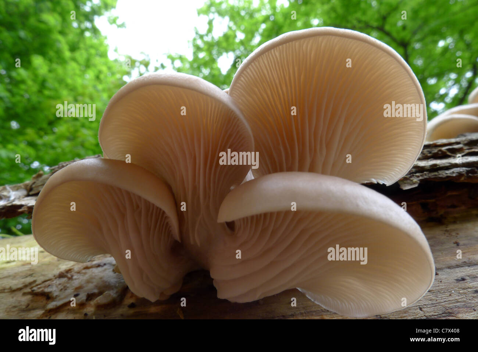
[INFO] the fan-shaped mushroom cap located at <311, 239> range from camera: 5 inches.
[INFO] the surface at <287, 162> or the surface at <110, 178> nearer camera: The surface at <110, 178>.
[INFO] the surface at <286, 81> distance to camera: 5 inches.
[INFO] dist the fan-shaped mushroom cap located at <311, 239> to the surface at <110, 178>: 3 inches.
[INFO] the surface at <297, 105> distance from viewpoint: 5 inches.
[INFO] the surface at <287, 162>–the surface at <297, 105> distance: 1 inch.
